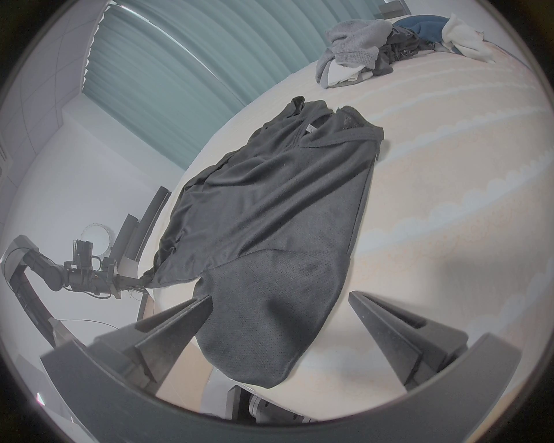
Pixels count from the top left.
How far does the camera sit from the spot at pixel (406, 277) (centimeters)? approx. 6.8 centimeters
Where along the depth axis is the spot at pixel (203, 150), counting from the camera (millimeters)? approx. 1071 millimeters
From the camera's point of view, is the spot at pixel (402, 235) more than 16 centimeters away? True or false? false
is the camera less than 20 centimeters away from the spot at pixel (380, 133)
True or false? true
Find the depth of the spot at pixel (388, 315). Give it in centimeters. approx. 5.4 centimeters
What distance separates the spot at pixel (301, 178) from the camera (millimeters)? approx. 147 millimeters
